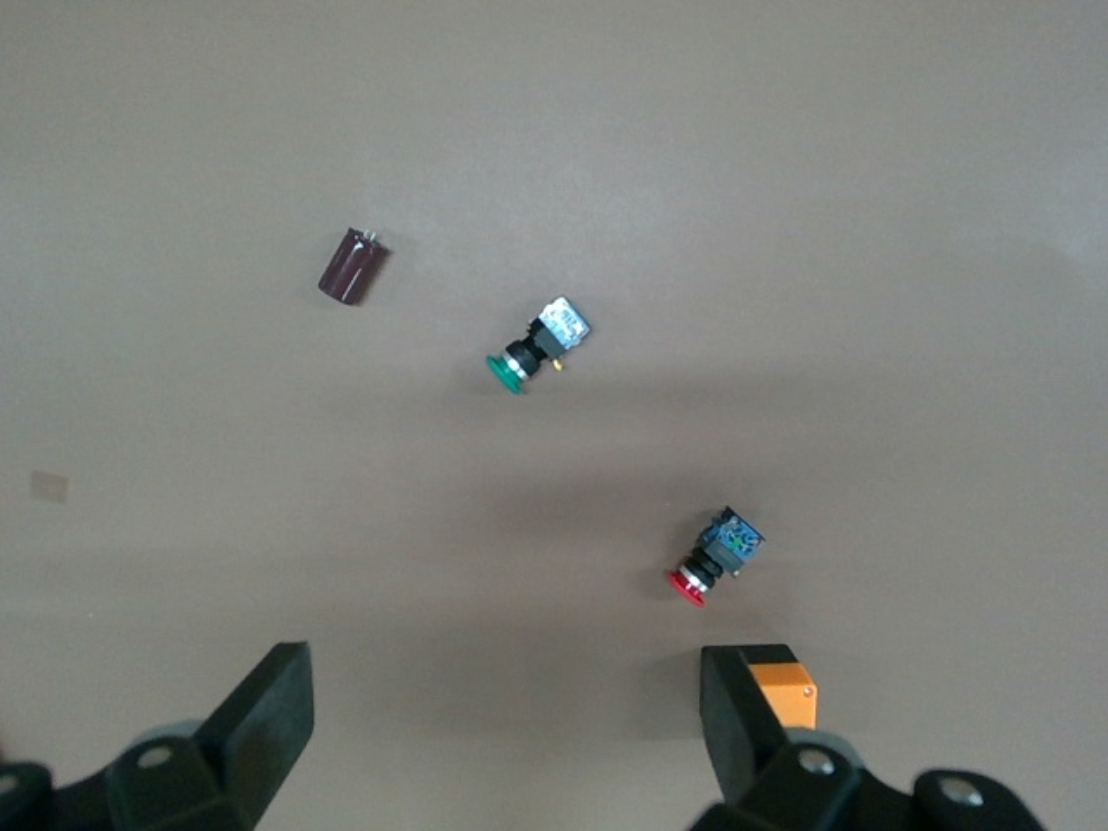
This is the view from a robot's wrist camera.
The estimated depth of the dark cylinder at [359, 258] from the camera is 492 mm.
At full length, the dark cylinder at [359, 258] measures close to 55 mm.
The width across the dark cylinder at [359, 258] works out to 32 mm.
